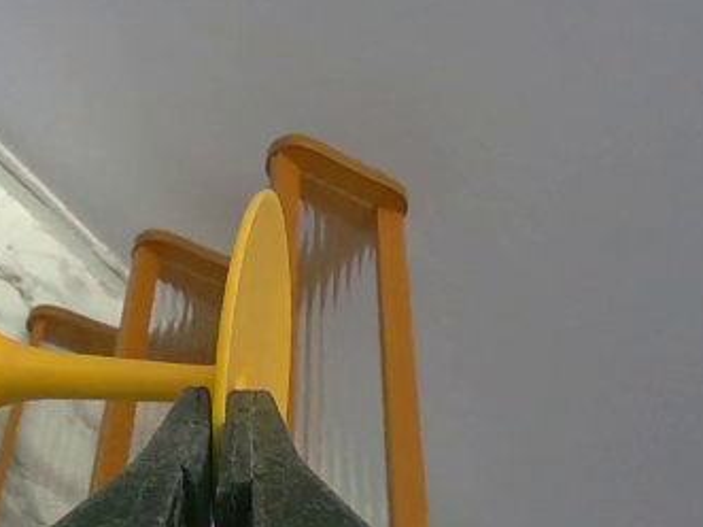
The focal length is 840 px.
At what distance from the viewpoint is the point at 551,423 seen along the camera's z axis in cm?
72.3

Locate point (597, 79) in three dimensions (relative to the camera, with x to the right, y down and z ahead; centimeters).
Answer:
(16.1, -12.1, 57.7)

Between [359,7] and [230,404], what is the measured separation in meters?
0.526

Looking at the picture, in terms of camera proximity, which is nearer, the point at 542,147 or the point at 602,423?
the point at 542,147

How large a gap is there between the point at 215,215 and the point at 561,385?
332mm

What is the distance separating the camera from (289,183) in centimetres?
55.2

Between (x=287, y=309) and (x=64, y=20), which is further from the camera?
(x=64, y=20)

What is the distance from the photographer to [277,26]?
0.644 m

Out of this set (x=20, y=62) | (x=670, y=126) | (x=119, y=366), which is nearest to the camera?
(x=119, y=366)

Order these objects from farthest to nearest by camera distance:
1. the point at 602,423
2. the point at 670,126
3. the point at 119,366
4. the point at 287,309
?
the point at 602,423, the point at 670,126, the point at 287,309, the point at 119,366

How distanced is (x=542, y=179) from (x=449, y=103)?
0.087m

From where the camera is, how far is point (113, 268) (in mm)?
804

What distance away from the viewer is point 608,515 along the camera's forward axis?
74.5cm

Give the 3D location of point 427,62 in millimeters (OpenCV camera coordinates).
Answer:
(53, -143, 615)

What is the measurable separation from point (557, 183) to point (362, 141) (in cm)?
15.0

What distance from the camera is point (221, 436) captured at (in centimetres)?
11.8

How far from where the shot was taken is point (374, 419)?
503 mm

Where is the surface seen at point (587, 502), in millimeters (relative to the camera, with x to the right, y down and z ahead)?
(205, 210, 748)

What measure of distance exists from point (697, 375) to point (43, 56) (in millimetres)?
611

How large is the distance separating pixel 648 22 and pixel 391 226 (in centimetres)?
20.5

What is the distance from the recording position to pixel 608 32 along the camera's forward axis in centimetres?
56.1

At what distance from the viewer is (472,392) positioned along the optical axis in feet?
2.424
